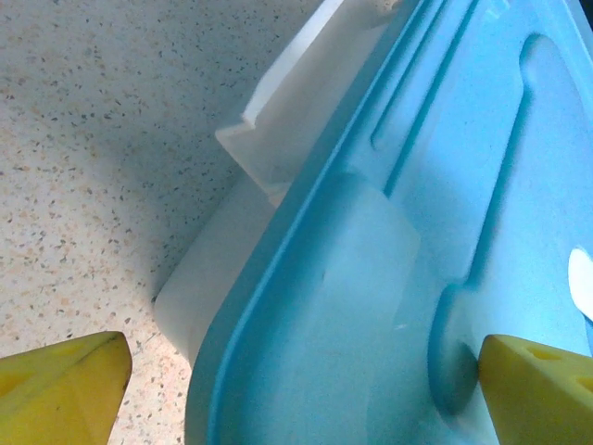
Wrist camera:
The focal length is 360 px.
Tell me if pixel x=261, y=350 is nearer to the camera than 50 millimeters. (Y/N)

N

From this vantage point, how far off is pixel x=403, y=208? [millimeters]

84

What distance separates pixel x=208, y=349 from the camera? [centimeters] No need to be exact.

7

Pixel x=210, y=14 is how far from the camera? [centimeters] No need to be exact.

26

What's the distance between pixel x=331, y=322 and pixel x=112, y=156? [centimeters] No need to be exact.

19

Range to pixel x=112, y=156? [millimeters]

213

